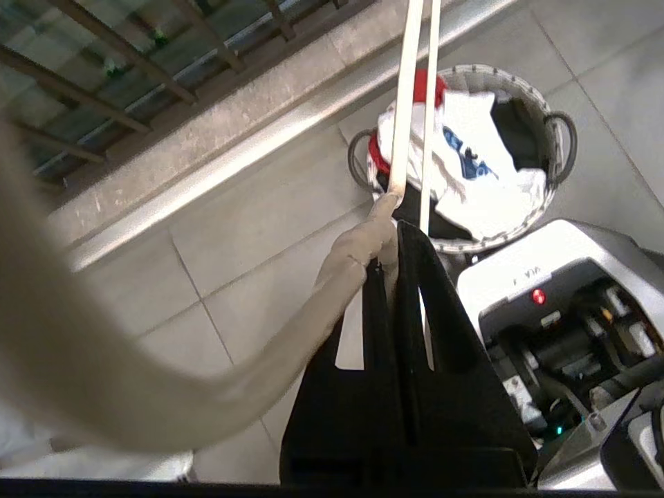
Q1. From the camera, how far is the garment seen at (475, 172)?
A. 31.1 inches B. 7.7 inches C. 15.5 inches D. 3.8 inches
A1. A.

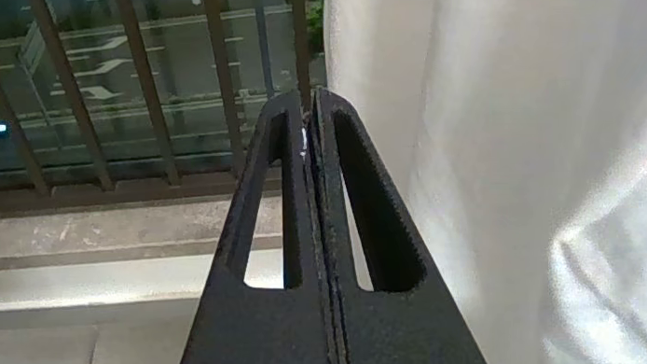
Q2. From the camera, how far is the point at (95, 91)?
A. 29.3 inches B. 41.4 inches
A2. B.

